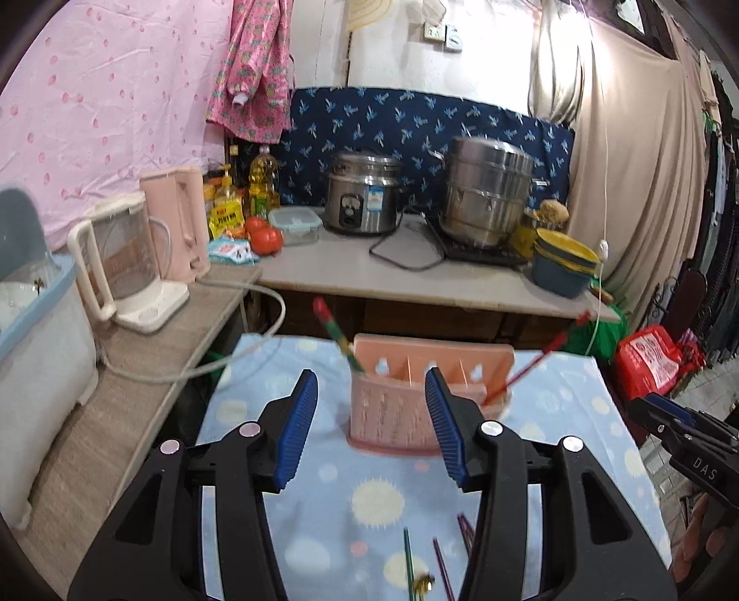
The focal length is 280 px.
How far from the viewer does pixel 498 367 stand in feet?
1.053

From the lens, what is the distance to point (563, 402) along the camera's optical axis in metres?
0.405

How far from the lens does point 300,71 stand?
0.884 m

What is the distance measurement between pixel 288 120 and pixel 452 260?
2.627 ft

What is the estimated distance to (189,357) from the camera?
35.5 cm

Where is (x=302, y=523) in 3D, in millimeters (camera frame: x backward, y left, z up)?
(-239, 76, -250)

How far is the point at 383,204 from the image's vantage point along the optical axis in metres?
0.841

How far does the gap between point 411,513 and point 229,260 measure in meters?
0.625

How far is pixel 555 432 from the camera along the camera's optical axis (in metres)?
0.350

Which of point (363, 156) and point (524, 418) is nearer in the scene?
point (524, 418)

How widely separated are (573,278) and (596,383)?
33.4 centimetres

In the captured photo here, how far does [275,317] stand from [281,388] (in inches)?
16.90

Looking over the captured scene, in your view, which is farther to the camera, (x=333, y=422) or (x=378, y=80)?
(x=378, y=80)

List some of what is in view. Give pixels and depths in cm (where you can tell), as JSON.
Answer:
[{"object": "blue dotted cloth", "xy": [323, 508], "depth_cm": 25.9}, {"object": "counter", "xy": [415, 277], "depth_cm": 70.2}, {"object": "red chopstick", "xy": [551, 346]}, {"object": "rice cooker", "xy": [363, 194], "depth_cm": 80.2}, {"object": "green stick", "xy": [408, 559]}, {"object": "red-and-green chopstick", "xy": [334, 333], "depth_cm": 22.3}]

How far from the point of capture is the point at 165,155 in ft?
2.007

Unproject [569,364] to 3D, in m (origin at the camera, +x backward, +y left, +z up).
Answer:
(-0.494, -0.432, -0.140)

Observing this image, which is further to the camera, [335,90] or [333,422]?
[335,90]

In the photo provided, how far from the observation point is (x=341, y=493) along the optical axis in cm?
28.0
